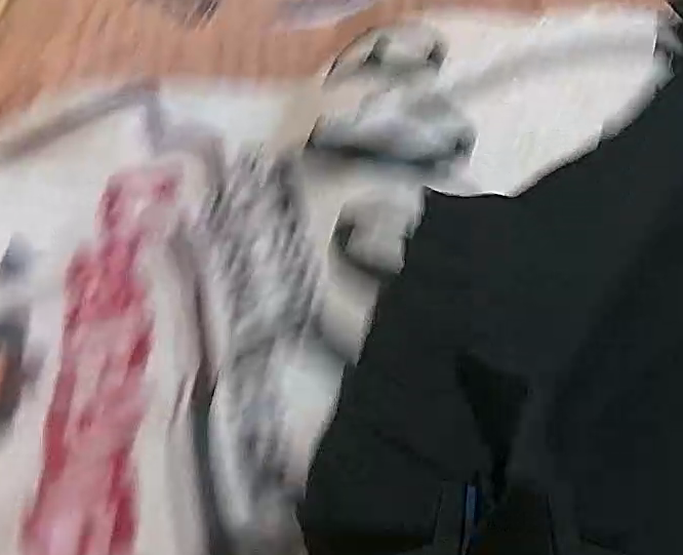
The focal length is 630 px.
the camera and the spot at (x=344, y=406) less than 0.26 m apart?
yes

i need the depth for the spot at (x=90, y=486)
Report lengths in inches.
6.0

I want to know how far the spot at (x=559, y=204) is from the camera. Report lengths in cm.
15.1

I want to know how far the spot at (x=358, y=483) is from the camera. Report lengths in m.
0.124

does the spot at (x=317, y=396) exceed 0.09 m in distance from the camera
yes

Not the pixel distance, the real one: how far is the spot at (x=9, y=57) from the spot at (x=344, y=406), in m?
0.299

